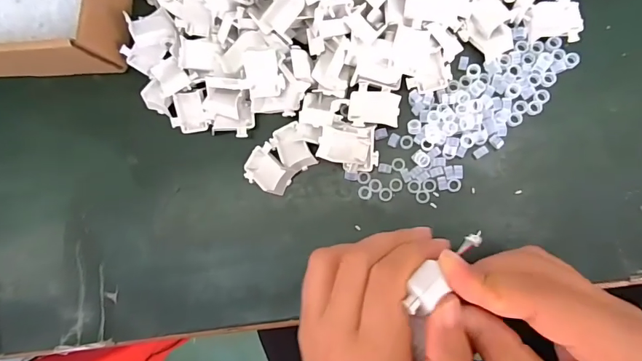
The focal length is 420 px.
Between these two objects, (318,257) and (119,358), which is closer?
(318,257)

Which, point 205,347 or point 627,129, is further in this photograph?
point 205,347

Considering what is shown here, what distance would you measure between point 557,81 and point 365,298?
0.617 feet

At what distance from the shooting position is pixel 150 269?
31.1 cm

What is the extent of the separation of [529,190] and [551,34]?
4.04 inches

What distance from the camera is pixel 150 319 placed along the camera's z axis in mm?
303

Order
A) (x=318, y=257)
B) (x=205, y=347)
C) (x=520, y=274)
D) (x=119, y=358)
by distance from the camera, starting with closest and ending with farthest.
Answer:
1. (x=520, y=274)
2. (x=318, y=257)
3. (x=119, y=358)
4. (x=205, y=347)

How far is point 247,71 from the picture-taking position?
0.27 m

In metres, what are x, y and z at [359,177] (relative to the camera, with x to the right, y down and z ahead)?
(0.026, -0.002, 0.281)

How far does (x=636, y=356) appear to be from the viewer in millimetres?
162

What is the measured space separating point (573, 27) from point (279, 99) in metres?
0.20

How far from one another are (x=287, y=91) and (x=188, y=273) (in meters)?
0.15

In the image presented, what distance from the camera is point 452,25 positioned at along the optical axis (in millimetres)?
268

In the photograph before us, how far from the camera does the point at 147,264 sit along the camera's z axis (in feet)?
1.02

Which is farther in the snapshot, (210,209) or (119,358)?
(119,358)

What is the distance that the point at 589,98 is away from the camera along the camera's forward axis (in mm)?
259

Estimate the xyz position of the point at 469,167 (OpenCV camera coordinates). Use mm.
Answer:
(97, -9, 268)

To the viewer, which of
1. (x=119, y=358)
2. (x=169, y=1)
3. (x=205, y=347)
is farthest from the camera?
(x=205, y=347)

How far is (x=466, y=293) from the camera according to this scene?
0.19 m

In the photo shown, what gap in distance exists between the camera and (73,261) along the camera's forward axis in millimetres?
324

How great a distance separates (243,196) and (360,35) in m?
0.14

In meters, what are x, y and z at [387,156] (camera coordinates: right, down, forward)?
(0.045, -0.016, 0.280)

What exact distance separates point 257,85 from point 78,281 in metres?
0.20
